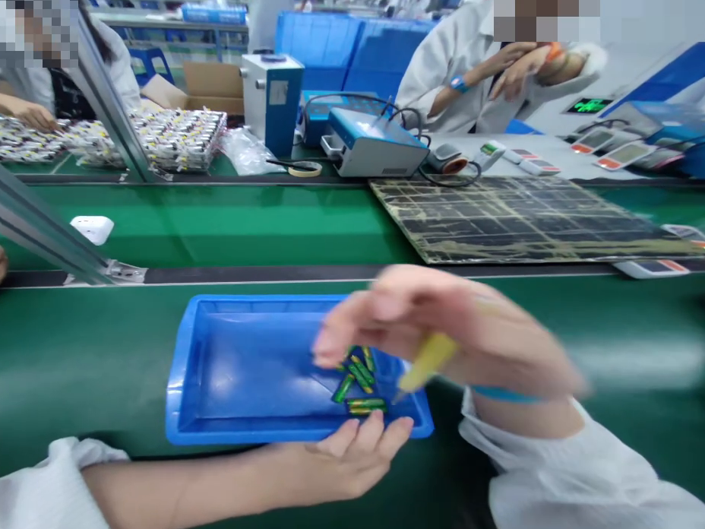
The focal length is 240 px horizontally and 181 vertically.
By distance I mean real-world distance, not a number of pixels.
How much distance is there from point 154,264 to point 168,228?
204mm

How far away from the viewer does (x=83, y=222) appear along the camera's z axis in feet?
0.972

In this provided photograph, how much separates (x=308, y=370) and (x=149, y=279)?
30.3 cm

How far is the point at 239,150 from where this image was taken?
55.4 centimetres

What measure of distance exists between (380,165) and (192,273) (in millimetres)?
527

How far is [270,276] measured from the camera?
1.247ft

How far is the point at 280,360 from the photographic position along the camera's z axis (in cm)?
29.2

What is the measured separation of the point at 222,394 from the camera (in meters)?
0.252

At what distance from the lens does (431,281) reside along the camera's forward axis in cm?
12.3

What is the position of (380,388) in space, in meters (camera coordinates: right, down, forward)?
(0.030, 0.201, 0.322)

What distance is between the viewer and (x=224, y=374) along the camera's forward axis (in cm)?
26.3

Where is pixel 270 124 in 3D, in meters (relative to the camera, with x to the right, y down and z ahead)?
(-0.191, -0.444, 0.547)

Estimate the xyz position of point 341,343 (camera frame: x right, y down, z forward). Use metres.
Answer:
(-0.005, 0.043, 0.103)

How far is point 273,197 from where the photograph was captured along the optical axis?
0.749m

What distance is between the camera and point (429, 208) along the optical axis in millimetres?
593
